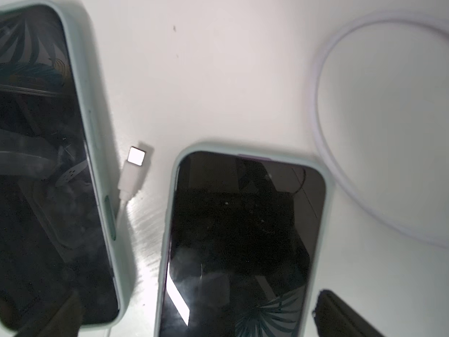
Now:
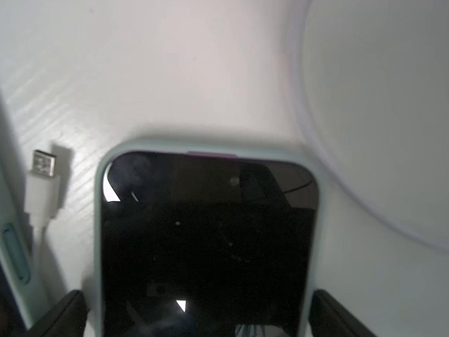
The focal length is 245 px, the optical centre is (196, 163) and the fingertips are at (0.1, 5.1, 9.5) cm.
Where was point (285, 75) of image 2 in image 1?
[305, 108]
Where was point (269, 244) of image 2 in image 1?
[287, 222]
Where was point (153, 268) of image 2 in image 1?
[206, 235]
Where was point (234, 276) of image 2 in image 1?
[262, 244]
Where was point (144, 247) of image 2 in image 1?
[201, 220]
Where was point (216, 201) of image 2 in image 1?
[249, 192]
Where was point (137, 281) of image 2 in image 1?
[193, 244]
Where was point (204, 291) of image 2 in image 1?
[241, 254]
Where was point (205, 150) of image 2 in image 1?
[249, 154]
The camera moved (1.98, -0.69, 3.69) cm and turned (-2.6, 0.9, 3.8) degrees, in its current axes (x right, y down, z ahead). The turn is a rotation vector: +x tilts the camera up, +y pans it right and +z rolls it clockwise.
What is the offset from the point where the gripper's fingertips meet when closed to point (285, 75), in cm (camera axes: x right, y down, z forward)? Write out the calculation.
In image 1: (305, 108)
Lens distortion: small, but non-square pixels can throw off triangulation
Estimated depth ≈ 8.2 cm
Right of the camera ≈ 3.0 cm
Down from the camera ≈ -2.7 cm
From the fingertips = (right, down, depth) − fingertips = (3.0, -2.7, 8.2) − (0.1, 5.1, 9.5) = (2.9, -7.8, -1.3) cm
Between the fingers? no
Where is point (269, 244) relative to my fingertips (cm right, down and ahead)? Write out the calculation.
In image 1: (287, 222)
Lens distortion: small
With the camera's turn undone = (287, 222) rotated by (2.6, -0.9, -3.8) degrees = (285, 204)
Shift in y = 204 − 244 = -40 px
Pixels from centre = 204 − 163 = 41 px
Depth = (focal length × move down − pixels from centre × move ahead) ÷ shift = (245 × (-0.69) − 41 × 3.69) ÷ (-40) = (-169.05 − 151.29) ÷ (-40) = -320.34 ÷ (-40) = 8.0 cm
Right of the camera = (x − centre x) × depth ÷ focal length = (269 − 196) × 8.0 ÷ 245 = 2.4 cm
Down from the camera = (y − centre y) × depth ÷ focal length = (244 − 163) × 8.0 ÷ 245 = 2.6 cm
From the fingertips = (right, down, depth) − fingertips = (2.4, 2.6, 8.0) − (0.1, 5.1, 9.5) = (2.3, -2.5, -1.5) cm
Between the fingers? no
